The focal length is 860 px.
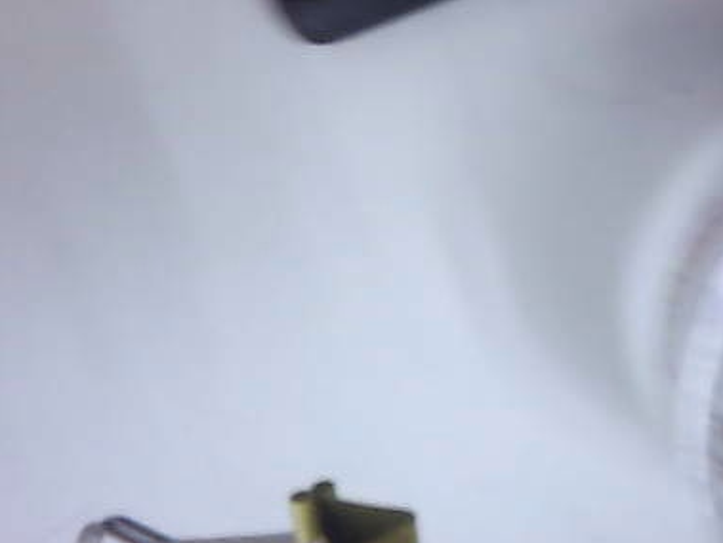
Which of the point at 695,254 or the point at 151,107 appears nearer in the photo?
the point at 695,254

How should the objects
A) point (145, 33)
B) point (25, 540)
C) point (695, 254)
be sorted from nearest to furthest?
point (695, 254)
point (145, 33)
point (25, 540)

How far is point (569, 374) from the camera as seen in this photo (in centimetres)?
19.4

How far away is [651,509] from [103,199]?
5.81 inches

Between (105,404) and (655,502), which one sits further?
(105,404)

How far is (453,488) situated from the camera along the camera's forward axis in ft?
0.674

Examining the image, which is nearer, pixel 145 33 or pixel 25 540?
pixel 145 33

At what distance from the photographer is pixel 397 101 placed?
0.636ft

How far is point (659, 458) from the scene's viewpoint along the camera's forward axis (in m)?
0.192

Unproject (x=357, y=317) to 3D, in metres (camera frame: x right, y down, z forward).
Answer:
(-0.001, 0.011, 0.204)

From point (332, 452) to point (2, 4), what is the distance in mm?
129

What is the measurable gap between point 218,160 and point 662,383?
0.374 feet

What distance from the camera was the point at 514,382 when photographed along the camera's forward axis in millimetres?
197

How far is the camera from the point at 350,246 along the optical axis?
202 millimetres

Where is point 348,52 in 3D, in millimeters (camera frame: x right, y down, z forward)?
(-3, -49, 195)

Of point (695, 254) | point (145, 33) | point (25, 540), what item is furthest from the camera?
point (25, 540)

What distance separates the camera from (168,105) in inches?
8.15

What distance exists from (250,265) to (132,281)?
30mm

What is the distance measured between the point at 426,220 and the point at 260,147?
0.042 m

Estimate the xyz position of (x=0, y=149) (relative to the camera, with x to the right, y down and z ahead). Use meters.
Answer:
(-0.084, -0.029, 0.219)

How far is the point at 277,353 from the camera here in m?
0.210

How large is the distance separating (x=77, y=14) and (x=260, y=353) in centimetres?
8.8

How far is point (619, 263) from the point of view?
187 mm
